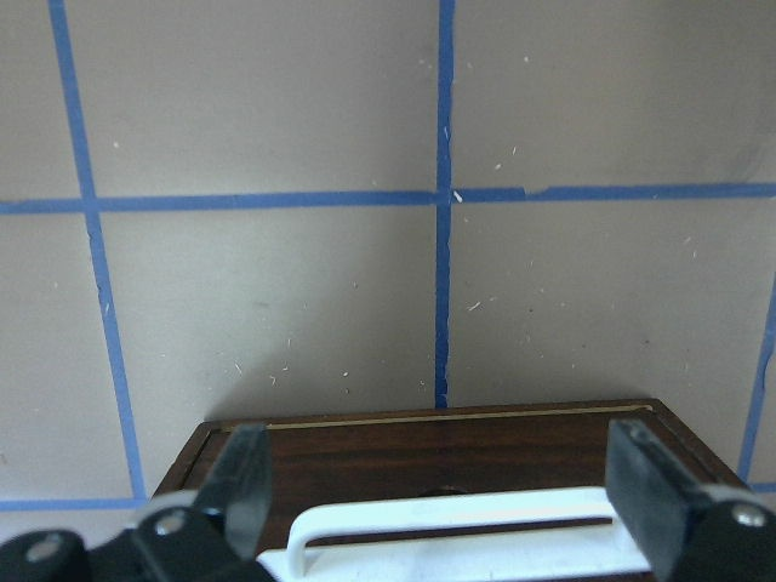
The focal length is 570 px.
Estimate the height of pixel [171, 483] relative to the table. approx. 8.0 centimeters
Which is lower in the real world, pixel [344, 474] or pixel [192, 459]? pixel [192, 459]
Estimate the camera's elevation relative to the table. approx. 38.3 centimeters
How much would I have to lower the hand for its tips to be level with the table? approx. 24.2 centimeters
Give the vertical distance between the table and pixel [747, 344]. approx. 0.0 centimeters
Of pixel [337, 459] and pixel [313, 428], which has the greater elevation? pixel [337, 459]
